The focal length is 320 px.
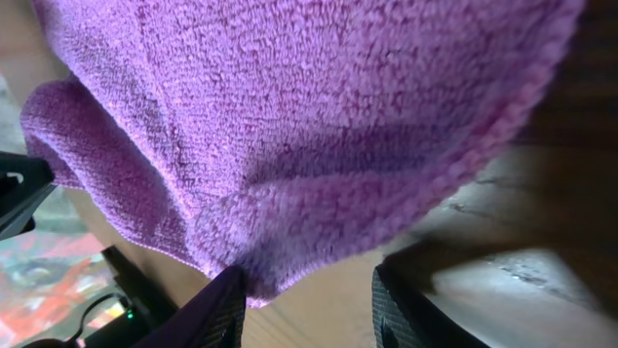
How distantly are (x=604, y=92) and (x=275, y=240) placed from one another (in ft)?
0.281

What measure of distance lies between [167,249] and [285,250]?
0.108 metres

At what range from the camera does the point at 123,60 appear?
0.153 meters

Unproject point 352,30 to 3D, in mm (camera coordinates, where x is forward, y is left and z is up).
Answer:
(68, -9, 31)

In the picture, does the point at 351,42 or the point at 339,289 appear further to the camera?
the point at 339,289

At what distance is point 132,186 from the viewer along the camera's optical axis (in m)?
0.185

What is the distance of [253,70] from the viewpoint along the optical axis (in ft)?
0.308

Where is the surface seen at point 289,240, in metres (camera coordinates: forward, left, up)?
(0.099, 0.006, -0.021)

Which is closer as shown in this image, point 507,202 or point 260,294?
point 507,202

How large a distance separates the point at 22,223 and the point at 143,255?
165mm

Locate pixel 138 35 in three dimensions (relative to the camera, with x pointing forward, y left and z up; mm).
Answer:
(134, 73, 60)

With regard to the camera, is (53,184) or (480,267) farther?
(53,184)

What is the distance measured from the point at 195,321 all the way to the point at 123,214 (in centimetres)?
14.9

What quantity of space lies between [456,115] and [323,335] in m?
0.114

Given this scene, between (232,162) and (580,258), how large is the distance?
10.4cm

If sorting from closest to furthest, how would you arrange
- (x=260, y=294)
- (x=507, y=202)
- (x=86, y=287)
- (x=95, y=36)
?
(x=507, y=202) → (x=260, y=294) → (x=95, y=36) → (x=86, y=287)

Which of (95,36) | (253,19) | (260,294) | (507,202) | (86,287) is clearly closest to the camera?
(507,202)

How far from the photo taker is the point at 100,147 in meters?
0.189

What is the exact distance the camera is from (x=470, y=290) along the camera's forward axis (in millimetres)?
75

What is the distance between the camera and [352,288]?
10.8cm

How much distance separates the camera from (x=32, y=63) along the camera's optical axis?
0.356 m

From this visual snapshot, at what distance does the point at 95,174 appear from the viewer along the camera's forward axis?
18.5 centimetres

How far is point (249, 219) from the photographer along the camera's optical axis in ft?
0.376
